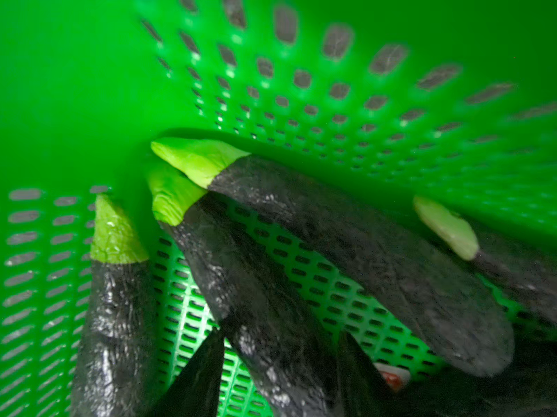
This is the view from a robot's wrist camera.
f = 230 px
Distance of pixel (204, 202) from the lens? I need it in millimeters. 96
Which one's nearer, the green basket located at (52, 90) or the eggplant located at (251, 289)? green basket
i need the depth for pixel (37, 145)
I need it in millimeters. 67
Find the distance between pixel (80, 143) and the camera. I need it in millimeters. 75
